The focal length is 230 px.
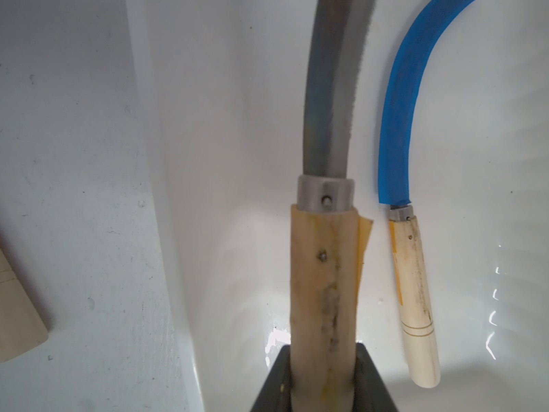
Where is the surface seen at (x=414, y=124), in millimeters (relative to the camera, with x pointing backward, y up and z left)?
(-169, 60, -110)

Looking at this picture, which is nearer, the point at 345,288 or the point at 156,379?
the point at 345,288

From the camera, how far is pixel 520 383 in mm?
149

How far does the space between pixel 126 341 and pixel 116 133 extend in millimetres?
142

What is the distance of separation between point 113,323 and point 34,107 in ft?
0.48

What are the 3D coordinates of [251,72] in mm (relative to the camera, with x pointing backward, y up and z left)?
(-172, 88, 14)

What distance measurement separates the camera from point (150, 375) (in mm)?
189

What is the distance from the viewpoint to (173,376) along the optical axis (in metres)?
0.19

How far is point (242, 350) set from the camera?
0.601 ft

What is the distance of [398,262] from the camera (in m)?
0.16

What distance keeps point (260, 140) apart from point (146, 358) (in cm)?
17.9

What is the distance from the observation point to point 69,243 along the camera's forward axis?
185mm

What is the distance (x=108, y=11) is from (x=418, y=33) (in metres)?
0.21

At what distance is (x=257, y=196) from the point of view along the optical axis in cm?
17.6

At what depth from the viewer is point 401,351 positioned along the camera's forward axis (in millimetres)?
178

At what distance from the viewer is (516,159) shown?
161 mm

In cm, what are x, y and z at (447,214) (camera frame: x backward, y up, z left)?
(-17.1, -0.6, -14.4)

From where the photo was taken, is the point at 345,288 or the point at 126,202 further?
the point at 126,202

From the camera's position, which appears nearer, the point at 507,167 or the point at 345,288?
the point at 345,288

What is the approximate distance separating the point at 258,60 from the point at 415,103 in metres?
0.12

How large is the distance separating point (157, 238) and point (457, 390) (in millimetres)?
276
